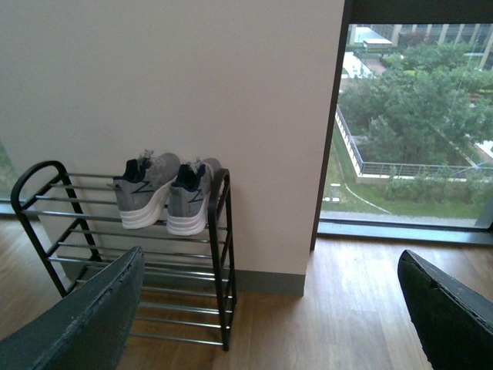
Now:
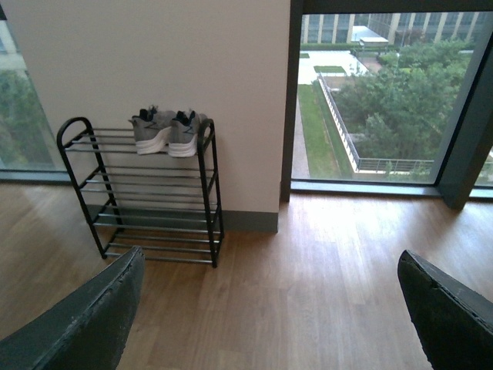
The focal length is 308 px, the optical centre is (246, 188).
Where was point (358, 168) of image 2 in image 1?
[361, 172]
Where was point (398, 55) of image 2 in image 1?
[402, 57]
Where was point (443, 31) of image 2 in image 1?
[447, 34]
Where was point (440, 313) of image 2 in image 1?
on the gripper
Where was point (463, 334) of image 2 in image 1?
on the gripper
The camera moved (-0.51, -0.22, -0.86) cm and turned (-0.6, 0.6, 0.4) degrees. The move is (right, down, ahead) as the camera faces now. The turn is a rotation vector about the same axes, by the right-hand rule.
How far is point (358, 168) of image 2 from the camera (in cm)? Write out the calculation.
Match in image 1: (361, 172)
Lens distortion: small
Without the rotation = (361, 172) rotated by (0.6, -0.6, -0.4) degrees = (357, 168)
Disparity in x = 357 - 358 = -1 px, too small to triangulate
Depth ~ 141.6 cm
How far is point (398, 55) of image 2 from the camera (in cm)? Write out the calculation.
Match in image 1: (402, 57)
Lens distortion: small
Without the rotation = (402, 57) rotated by (0.6, -0.6, -0.4) degrees = (398, 53)
Disparity in y = 53 - 55 = -2 px, too small to triangulate
Depth ~ 113.8 cm
